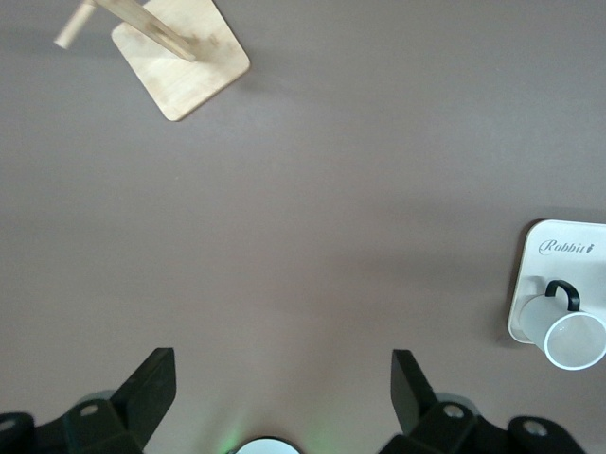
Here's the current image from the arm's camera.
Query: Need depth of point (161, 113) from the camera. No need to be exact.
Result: The depth is 588 mm.
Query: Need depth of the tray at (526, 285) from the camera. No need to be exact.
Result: The depth is 622 mm.
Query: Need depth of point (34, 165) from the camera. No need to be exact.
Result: The depth is 614 mm.
